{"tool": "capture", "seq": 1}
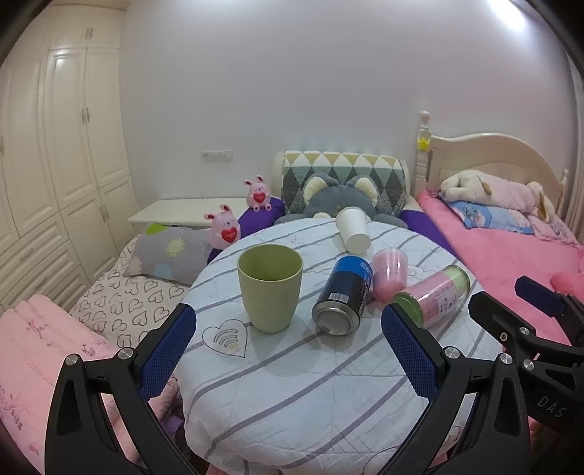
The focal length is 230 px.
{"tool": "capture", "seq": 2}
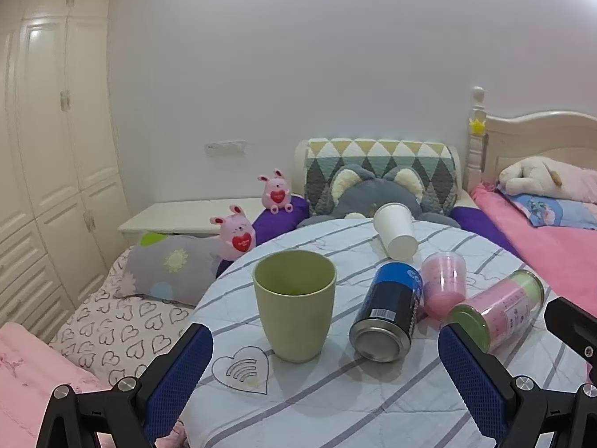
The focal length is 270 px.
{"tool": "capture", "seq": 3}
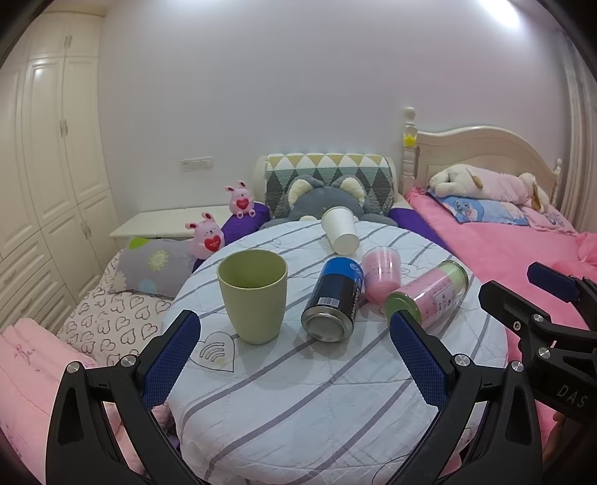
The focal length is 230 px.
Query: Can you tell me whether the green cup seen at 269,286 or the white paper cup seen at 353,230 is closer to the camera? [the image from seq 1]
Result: the green cup
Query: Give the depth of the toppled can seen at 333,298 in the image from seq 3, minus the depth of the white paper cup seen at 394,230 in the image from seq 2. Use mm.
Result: -175 millimetres
